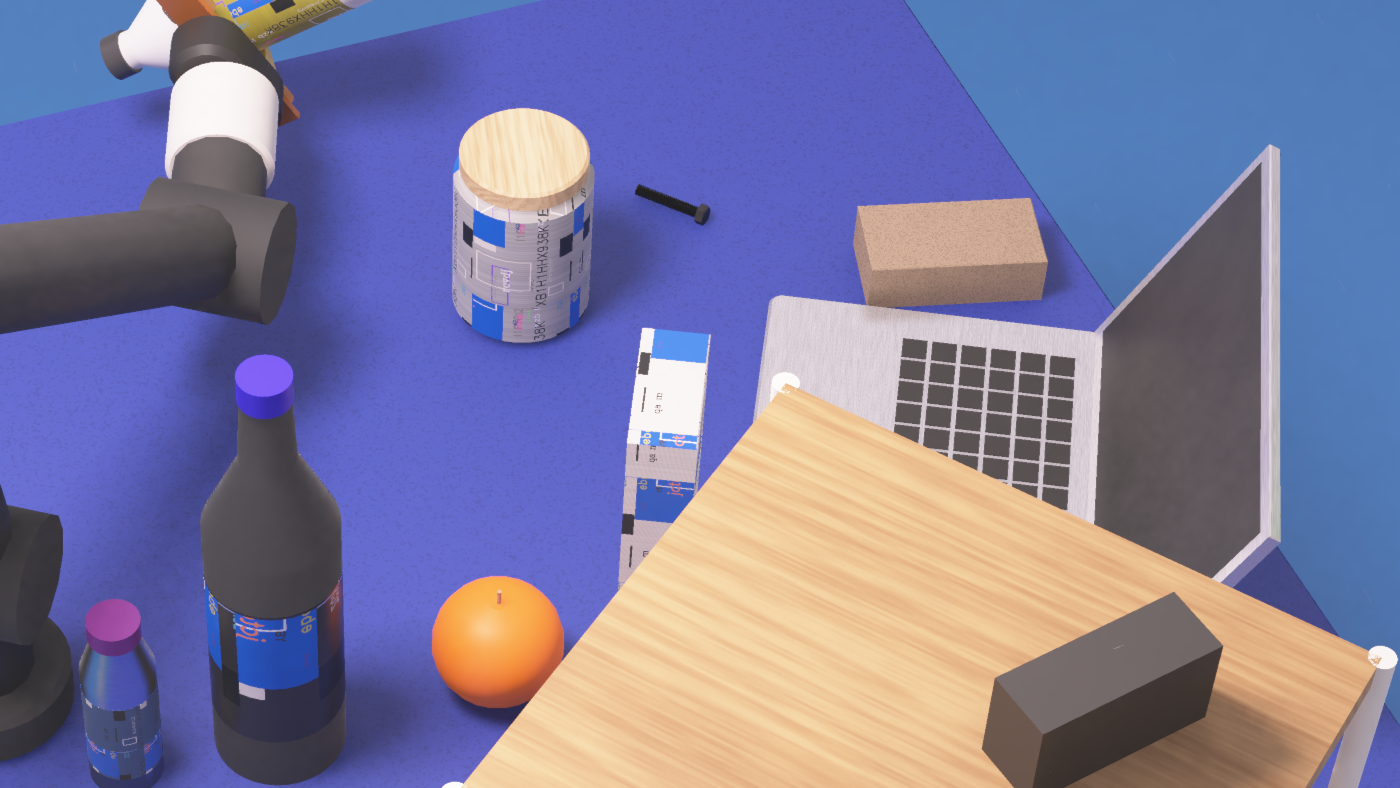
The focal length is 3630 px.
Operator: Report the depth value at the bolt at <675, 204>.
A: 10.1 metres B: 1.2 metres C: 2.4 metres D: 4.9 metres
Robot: C
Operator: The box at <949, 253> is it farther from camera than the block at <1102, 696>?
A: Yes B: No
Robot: A
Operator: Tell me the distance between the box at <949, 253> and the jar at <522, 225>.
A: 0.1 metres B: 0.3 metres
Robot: B
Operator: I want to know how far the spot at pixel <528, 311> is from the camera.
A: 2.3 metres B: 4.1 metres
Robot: A
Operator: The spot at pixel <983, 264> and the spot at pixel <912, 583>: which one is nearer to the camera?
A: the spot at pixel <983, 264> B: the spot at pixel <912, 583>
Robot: B
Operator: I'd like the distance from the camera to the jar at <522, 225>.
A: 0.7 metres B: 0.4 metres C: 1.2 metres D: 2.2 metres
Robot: D
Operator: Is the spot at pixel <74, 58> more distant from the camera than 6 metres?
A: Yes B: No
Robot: B
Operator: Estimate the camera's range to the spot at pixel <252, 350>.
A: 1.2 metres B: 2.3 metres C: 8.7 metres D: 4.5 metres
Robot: B
